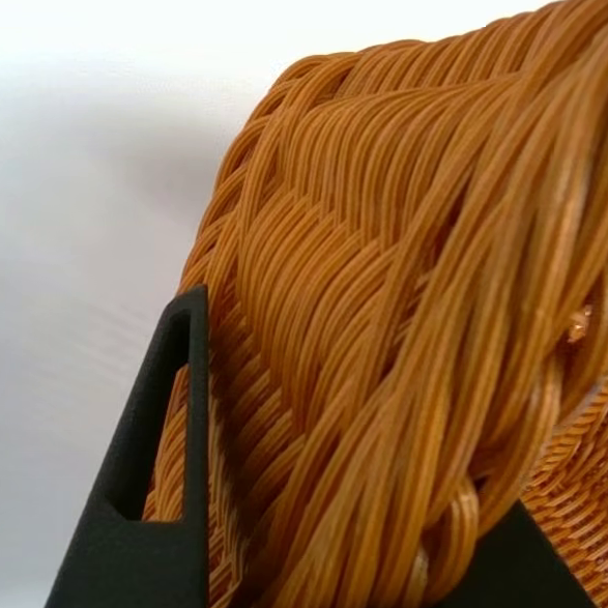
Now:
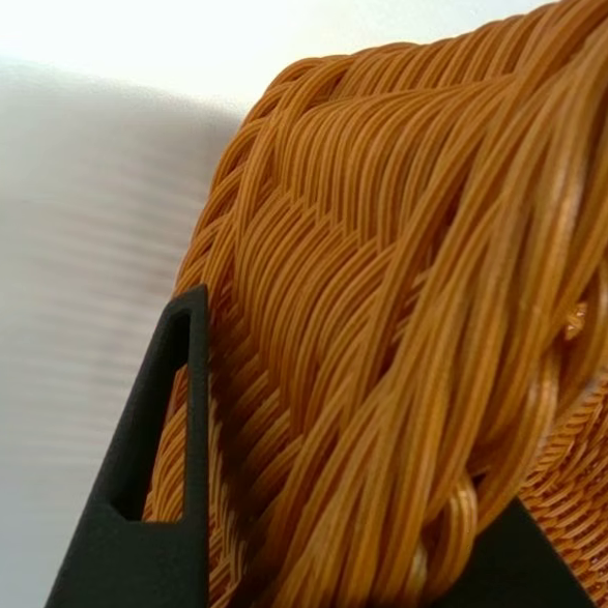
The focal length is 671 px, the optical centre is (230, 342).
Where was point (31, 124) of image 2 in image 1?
hidden
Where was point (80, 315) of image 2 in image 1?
hidden
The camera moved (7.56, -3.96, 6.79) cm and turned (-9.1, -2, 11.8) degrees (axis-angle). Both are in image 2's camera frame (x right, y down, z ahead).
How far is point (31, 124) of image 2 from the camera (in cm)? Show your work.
Same point in image 1: hidden, so can't triangulate
Estimated depth ≈ 18.3 cm
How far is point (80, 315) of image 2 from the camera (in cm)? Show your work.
Same point in image 1: hidden, so can't triangulate
Estimated depth ≈ 20.6 cm
